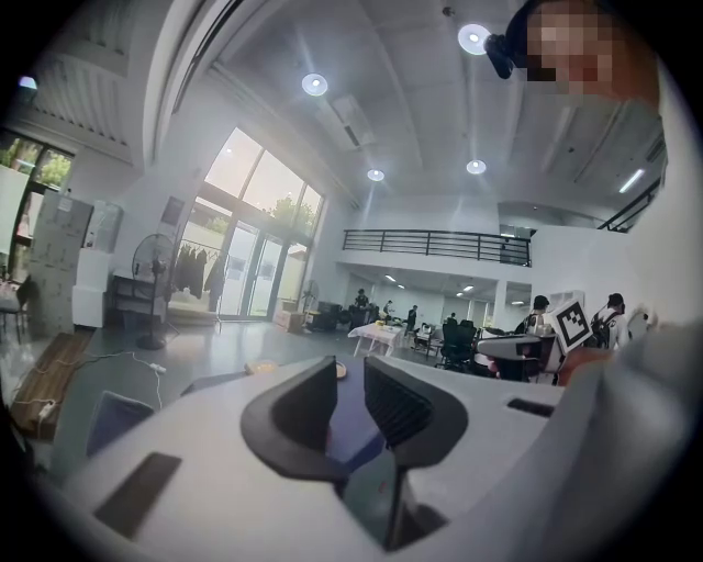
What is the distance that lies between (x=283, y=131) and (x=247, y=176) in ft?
5.032

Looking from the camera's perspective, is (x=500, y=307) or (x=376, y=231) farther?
(x=376, y=231)

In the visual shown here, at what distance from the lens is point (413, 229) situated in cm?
524.7

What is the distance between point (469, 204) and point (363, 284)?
5130 millimetres

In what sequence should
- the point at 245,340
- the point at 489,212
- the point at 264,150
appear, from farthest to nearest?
the point at 489,212
the point at 264,150
the point at 245,340

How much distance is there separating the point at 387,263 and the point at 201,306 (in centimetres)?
522.3

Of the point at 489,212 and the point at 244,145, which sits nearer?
the point at 244,145

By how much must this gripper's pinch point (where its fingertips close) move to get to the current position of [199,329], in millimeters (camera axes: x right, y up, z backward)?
(-2833, -944, -2289)

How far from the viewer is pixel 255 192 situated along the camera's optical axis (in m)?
3.524

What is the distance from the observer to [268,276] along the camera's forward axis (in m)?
4.293

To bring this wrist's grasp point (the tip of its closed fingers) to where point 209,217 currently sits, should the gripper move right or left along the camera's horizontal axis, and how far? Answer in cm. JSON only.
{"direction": "left", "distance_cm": 289.4}

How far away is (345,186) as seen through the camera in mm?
5402

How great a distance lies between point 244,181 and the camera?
10.460ft

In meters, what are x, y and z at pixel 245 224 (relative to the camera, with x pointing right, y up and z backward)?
(-2.495, 1.260, -3.489)

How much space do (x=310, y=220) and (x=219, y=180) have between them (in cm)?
305.6

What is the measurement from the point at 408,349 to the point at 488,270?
332.1 centimetres

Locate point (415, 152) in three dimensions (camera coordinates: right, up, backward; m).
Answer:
(1.868, 3.554, -3.859)

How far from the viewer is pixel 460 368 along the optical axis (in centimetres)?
314.0

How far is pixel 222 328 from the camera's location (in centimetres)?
288.7

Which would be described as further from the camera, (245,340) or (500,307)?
(500,307)

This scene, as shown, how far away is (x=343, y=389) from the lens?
83.3 cm

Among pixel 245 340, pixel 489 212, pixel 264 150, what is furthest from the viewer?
pixel 489 212

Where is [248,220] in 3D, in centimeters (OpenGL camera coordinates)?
(-243.5, 137.6, -352.3)

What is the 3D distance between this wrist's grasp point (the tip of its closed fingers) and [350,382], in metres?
1.012

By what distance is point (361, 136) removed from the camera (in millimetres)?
3550

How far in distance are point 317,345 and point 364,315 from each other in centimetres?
275.0

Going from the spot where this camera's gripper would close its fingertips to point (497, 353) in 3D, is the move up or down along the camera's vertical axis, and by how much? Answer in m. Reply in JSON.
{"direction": "down", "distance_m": 0.078}
